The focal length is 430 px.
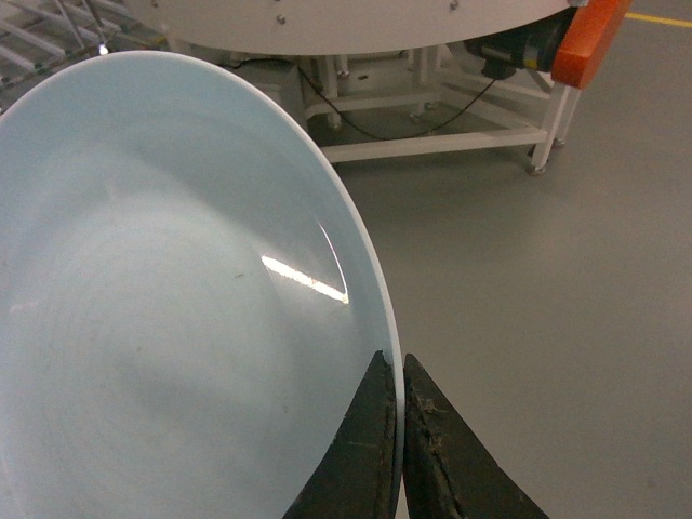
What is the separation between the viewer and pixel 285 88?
1.222 metres

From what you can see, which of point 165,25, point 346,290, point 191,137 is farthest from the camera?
point 165,25

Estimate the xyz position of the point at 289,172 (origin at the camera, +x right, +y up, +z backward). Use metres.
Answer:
(-0.016, 0.024, -0.109)

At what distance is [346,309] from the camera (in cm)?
10.4

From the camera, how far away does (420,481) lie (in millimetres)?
77

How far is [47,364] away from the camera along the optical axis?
0.462ft

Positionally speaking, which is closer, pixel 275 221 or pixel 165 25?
pixel 275 221

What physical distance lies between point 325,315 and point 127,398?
2.92 inches

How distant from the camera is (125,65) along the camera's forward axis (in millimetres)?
116

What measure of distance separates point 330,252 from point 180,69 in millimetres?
63

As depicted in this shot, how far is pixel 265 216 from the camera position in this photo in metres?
0.121

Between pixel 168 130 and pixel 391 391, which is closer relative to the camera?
pixel 391 391

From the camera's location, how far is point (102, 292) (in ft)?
0.452

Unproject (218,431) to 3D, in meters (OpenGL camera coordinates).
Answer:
(-0.038, -0.047, -0.123)

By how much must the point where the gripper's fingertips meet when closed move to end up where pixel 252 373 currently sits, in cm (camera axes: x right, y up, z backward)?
(-3.7, -0.6, -2.0)

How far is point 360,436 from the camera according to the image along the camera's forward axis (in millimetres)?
72

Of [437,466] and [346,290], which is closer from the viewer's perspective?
[437,466]

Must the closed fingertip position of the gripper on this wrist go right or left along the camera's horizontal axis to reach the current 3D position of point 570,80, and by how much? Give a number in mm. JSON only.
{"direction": "right", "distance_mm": 569}

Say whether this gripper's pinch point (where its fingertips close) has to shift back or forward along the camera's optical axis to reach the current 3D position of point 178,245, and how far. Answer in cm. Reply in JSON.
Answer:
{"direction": "forward", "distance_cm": 3.0}

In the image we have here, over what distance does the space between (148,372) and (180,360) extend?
0.040 feet

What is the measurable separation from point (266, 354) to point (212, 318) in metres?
0.020

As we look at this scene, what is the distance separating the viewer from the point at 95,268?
0.457ft

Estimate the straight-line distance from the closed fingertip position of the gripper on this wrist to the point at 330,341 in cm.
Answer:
1.6

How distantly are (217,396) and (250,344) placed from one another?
0.018m

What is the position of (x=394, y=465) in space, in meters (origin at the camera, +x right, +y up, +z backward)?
(0.008, -0.040, -0.088)

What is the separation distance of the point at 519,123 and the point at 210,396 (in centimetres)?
163.8

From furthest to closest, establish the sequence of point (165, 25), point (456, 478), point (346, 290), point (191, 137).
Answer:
point (165, 25), point (191, 137), point (346, 290), point (456, 478)
